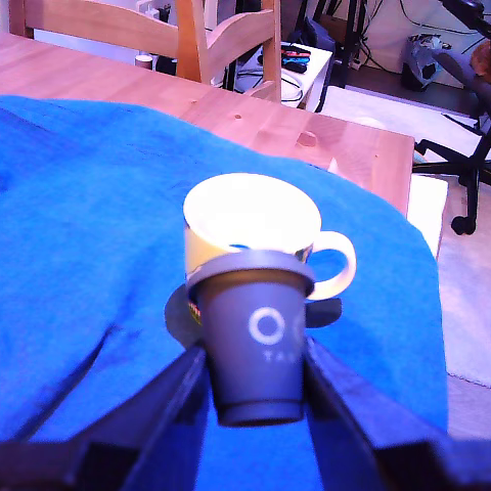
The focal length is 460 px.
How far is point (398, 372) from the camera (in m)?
0.279
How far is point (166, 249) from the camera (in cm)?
34.8
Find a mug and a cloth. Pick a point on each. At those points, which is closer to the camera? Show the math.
Mug: at (235, 212), depth ≈ 29.4 cm
Cloth: at (44, 250), depth ≈ 33.1 cm
Comparison: 29.4 < 33.1
Closer to the camera: mug
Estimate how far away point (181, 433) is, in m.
0.093
